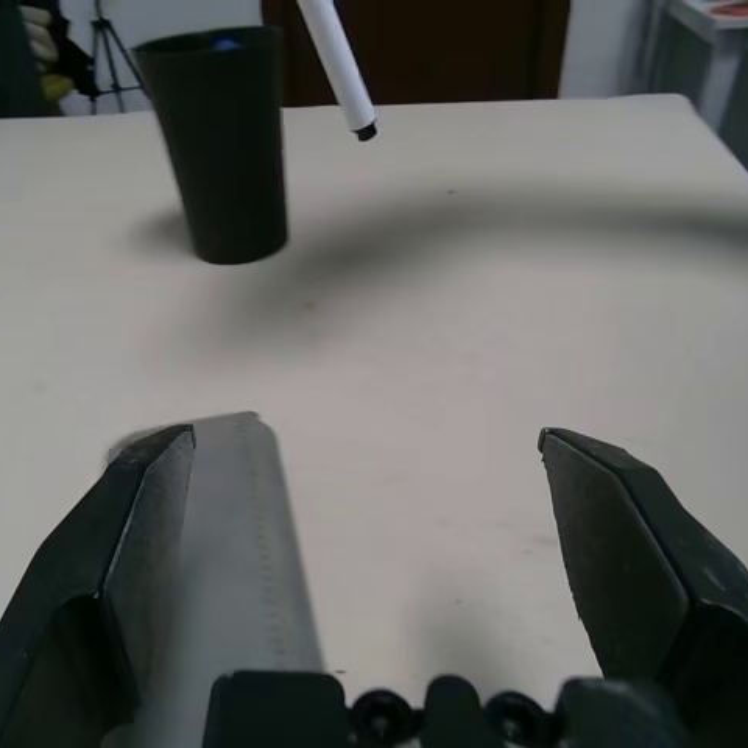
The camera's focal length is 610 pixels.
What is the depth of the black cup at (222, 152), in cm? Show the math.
Physical size ≈ 13.1 cm
Edges: (205, 32), (238, 263)
Size in pixels = sqrt((238 - 205)^2 + (263 - 32)^2) = 233 px
Distance from the camera = focal length * physical size / size in pixels = 610 * 13.1 / 233 = 34.3 cm
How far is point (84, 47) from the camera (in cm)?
205.9
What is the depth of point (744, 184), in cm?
37.4
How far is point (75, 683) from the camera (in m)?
0.07
